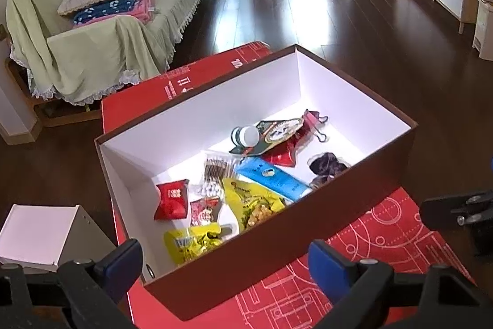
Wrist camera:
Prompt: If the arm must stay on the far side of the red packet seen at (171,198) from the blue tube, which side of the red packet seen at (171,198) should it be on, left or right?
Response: left

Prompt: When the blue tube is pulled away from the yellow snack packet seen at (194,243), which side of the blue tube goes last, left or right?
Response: left

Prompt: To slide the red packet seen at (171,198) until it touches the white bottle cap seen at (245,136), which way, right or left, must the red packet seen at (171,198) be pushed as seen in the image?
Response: right

